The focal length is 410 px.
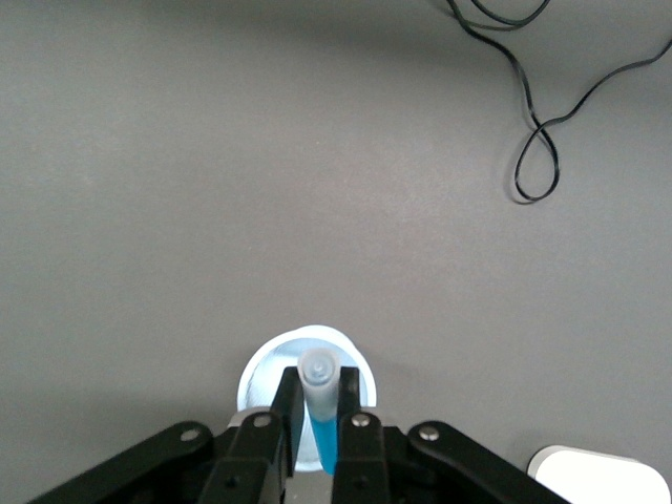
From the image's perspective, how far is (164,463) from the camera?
0.324 ft

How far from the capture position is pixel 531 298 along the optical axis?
1.227 ft

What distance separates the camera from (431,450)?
0.102 meters

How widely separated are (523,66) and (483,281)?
0.219m

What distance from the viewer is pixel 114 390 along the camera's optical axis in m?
0.349

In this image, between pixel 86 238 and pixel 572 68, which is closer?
pixel 86 238

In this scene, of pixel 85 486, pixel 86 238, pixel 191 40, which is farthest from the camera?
pixel 191 40

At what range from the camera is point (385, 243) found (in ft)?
1.226

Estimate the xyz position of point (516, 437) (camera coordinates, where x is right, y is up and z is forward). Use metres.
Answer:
(0.158, -0.164, 0.360)

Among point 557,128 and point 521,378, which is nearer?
point 521,378

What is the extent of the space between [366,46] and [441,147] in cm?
12.3

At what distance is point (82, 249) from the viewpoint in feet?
1.185

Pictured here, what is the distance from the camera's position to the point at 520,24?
0.403 metres

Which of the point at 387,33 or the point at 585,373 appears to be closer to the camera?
the point at 585,373

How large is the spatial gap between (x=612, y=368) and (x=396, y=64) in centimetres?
35.0

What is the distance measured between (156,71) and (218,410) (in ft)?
1.041

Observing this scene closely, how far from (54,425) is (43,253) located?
5.88 inches

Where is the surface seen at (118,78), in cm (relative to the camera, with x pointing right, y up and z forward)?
(-20.8, 16.6, 38.0)

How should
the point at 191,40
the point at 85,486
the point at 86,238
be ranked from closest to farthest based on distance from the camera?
the point at 85,486 → the point at 86,238 → the point at 191,40

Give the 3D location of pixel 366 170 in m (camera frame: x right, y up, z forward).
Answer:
(0.026, 0.078, 0.380)

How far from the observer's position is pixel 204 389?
352 millimetres

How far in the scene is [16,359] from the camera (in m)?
0.349

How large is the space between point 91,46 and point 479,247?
41.2 cm
